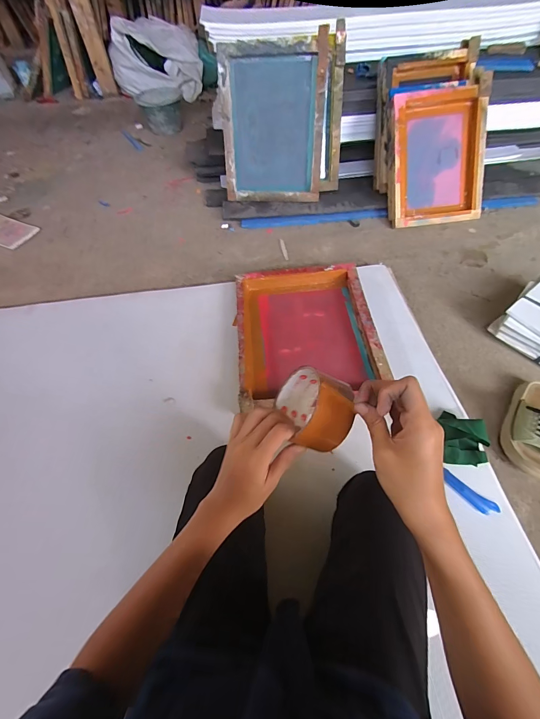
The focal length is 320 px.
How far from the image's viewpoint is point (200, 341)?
0.890 m

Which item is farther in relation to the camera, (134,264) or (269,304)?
(134,264)

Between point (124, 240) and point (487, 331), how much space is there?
48.67 inches

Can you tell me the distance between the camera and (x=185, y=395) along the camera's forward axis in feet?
2.584

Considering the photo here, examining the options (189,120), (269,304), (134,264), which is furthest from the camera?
(189,120)

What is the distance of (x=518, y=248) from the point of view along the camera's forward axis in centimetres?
109.1

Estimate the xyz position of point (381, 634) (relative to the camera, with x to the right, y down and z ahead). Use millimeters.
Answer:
(142, 351, 407)

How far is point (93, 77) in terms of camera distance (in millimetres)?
2035

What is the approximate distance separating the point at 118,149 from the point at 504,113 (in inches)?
69.65

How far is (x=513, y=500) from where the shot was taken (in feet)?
2.199

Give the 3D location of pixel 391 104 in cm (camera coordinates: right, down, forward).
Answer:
(41.1, -86.7, 108.2)

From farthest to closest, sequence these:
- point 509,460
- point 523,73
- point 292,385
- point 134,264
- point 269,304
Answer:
point 523,73, point 134,264, point 269,304, point 509,460, point 292,385

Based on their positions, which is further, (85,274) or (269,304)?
(85,274)

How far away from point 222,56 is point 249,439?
1.317 metres

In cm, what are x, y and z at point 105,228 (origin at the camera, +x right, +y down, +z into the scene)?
(-64.0, -51.2, 124.3)

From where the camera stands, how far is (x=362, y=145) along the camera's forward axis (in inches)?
51.62

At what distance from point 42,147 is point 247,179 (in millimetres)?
1174

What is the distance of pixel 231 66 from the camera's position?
1.065 meters

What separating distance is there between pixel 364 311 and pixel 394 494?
66.8 cm

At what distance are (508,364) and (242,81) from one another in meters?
1.227

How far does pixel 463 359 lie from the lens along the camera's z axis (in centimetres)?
84.4

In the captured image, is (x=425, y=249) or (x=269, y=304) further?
(x=425, y=249)

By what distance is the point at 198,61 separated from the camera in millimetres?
1961
